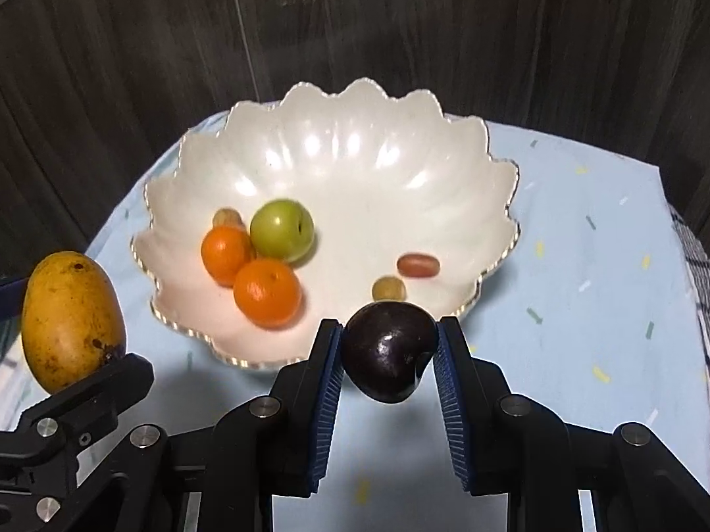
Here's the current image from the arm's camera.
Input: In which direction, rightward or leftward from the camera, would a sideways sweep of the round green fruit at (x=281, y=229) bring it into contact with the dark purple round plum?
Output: rightward
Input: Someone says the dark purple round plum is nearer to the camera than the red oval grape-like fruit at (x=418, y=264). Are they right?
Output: yes
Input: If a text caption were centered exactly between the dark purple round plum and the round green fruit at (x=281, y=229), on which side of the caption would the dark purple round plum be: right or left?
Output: right
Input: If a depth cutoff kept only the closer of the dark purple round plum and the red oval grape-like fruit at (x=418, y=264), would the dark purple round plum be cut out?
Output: no
